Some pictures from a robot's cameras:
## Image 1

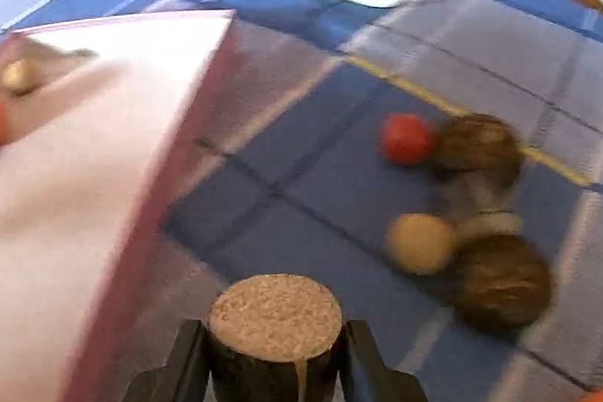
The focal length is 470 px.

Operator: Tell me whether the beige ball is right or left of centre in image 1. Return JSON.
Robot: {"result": "right"}
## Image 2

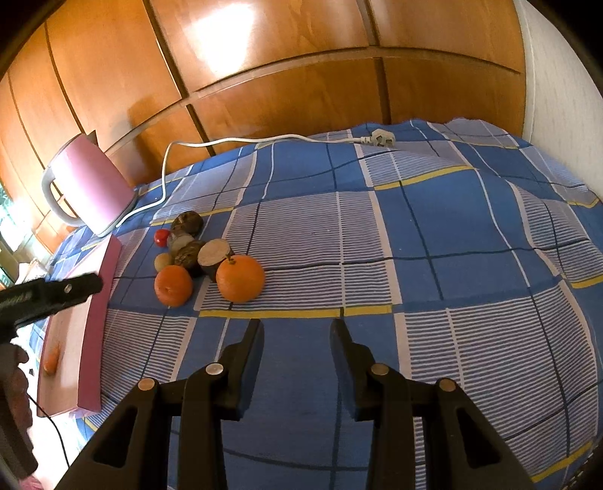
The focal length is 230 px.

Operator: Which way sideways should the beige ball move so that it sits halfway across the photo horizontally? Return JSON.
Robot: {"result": "right"}
